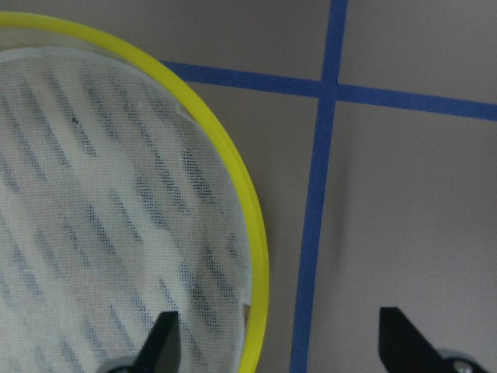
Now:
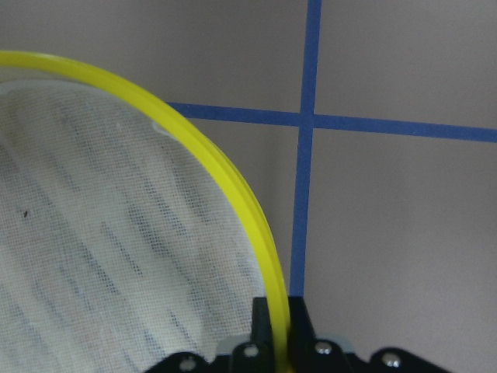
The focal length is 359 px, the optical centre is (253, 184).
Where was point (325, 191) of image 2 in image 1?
[346, 177]
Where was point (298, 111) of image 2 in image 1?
[319, 79]
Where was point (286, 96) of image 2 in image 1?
[306, 60]
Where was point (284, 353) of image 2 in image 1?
moved
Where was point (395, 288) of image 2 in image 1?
[423, 299]
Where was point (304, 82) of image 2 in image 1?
[327, 44]
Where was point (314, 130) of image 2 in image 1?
[337, 102]
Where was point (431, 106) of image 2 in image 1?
[481, 82]
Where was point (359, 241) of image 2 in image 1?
[384, 239]
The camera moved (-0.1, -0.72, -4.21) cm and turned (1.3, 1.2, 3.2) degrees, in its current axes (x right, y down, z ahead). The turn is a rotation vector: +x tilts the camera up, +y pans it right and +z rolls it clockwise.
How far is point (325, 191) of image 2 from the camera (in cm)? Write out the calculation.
Match in image 1: (346, 177)
Lens distortion: small
Without the rotation = (346, 177) rotated by (-1.3, -1.2, -3.2) degrees = (338, 180)
Shift in x = 338 − 325 = 13 px
Pixels from centre = 338 − 253 = 85 px
Depth = (focal length × move right − pixels from centre × move ahead) / shift = (359 × (-0.1) − 85 × (-4.21)) / 13 = (-35.9 − (-357.85)) / 13 = 321.95 / 13 = 24.8 cm
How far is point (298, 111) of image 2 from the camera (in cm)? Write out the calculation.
Match in image 1: (319, 79)
Lens distortion: small
Without the rotation = (319, 79) rotated by (-1.3, -1.2, -3.2) degrees = (305, 85)
Shift in y = 85 − 111 = -26 px
Pixels from centre = 85 − 184 = -99 px
Depth = (focal length × move down − pixels from centre × move ahead) / shift = (359 × (-0.72) − (-99) × (-4.21)) / (-26) = (-258.48 − 416.79) / (-26) = -675.27 / (-26) = 26.0 cm
